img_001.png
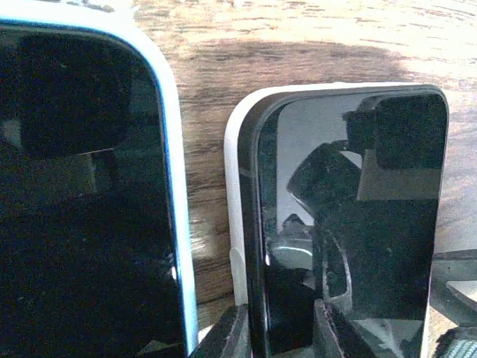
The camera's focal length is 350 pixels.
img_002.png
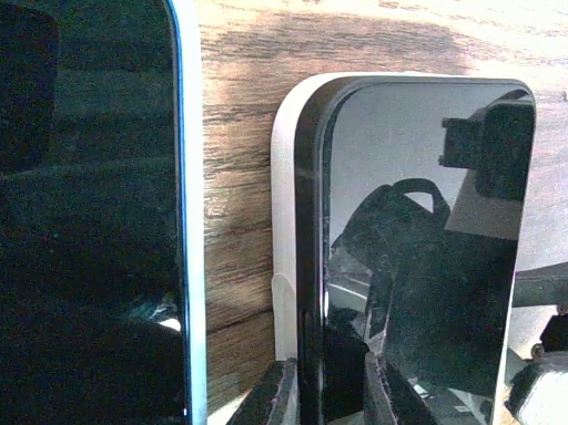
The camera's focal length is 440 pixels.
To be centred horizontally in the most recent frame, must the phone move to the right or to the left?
left

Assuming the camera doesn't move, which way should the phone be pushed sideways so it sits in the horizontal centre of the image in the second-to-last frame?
left

